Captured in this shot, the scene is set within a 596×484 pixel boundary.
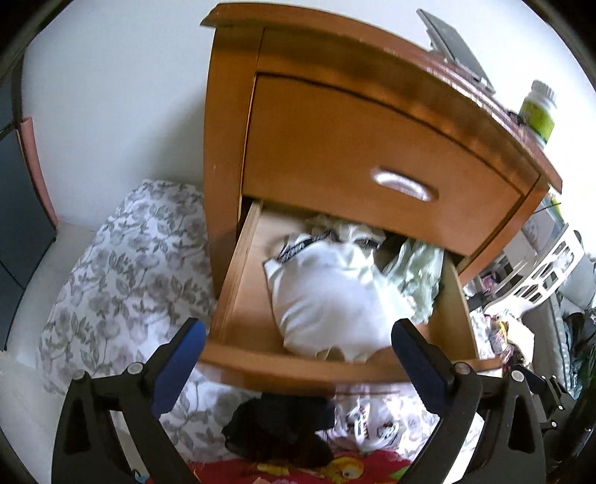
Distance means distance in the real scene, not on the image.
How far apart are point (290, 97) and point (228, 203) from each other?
14.6cm

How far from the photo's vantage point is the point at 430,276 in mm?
323

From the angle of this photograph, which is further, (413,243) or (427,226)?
(413,243)

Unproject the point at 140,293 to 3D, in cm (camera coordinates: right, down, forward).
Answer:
(-34.1, 8.0, 40.6)

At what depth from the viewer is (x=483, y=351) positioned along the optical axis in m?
0.513

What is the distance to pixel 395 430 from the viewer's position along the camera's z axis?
0.977ft

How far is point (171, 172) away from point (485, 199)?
805 millimetres

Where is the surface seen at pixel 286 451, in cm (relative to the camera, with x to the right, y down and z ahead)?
(-1.6, 29.1, 24.9)

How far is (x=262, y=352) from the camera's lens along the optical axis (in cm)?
24.9

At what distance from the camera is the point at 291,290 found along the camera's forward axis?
27.5 centimetres

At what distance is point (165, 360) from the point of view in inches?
2.64

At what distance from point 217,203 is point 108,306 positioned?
0.369 m

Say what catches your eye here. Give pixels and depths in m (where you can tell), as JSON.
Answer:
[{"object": "white printed garment", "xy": [365, 417], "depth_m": 0.330}, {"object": "green bottle", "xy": [538, 111]}, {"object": "floral sheet", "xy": [123, 260], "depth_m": 0.437}, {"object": "pale green cloth", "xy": [417, 275], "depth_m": 0.329}, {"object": "black garment", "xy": [275, 420], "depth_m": 0.275}]

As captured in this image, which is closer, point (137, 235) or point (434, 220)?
point (434, 220)

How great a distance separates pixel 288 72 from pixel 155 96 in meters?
0.546

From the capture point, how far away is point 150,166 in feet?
1.985

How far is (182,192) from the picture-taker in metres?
0.622

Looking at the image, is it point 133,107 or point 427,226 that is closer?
point 427,226
